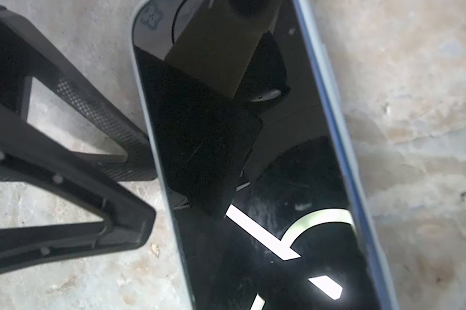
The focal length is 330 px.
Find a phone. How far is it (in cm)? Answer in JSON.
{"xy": [283, 259], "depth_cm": 11.4}
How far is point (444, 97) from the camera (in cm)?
9.6
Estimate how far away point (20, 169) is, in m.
0.09
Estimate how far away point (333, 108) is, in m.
0.10
